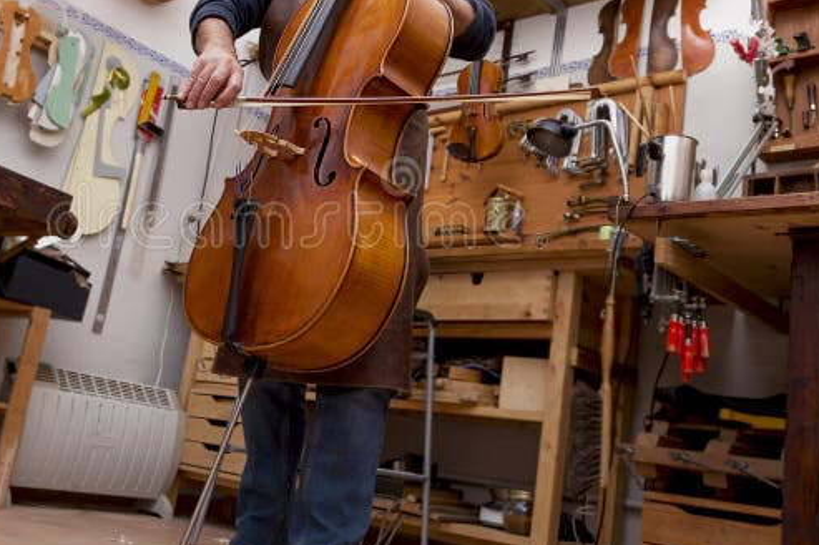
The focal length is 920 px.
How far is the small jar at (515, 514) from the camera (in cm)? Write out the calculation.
Opposite edges: (517, 489), (517, 534)
Actual size ≈ 12.4 cm
Apparent size = 534 - 489 = 45 px
Depth = focal length * actual size / apparent size = 920 * 12.4 / 45 = 253.5 cm
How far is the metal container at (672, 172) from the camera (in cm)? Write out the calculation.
Opposite edges: (672, 133), (672, 201)
Actual size ≈ 19.0 cm
Apparent size = 201 - 133 = 68 px
Depth = focal length * actual size / apparent size = 920 * 19.0 / 68 = 257.1 cm
